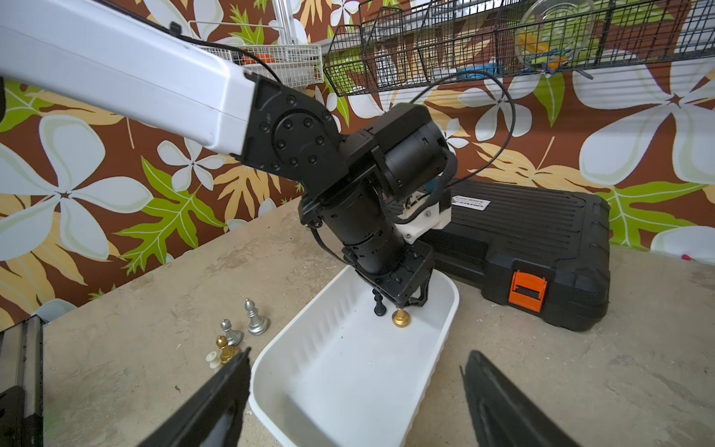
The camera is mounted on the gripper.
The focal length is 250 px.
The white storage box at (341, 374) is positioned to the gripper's left.
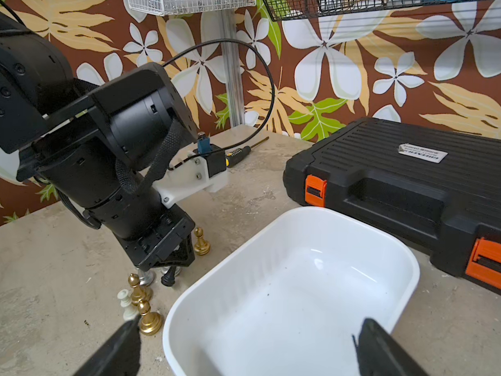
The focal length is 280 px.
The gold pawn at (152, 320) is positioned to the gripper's left.
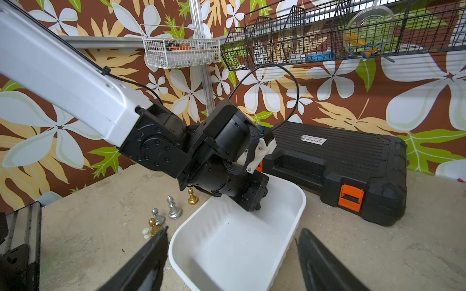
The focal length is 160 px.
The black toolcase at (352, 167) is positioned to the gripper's right.
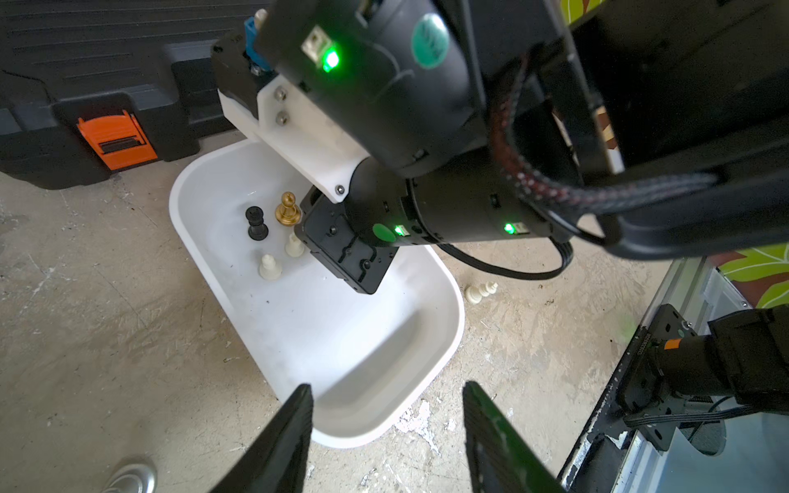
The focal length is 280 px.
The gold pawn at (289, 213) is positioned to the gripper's left.
